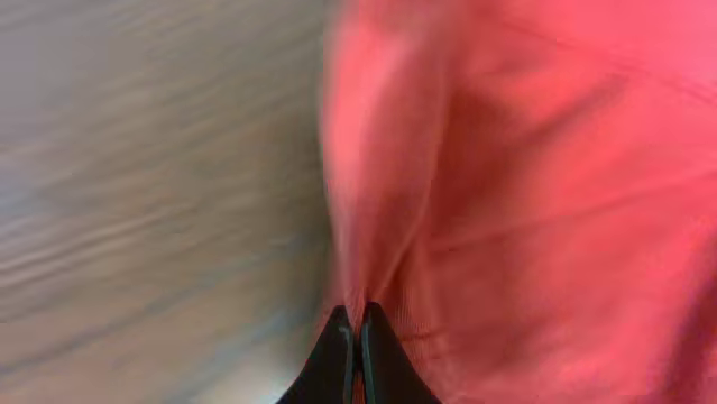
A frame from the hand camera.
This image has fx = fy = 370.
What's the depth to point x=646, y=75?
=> It's about 12.2 cm away.
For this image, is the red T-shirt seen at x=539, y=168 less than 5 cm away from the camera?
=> No.
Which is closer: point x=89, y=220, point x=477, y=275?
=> I'd say point x=477, y=275.
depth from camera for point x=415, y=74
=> 12.8 cm from the camera.
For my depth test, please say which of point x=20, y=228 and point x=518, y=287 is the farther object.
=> Looks like point x=20, y=228.
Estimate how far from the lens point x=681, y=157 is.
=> I'd say 11.6 cm.
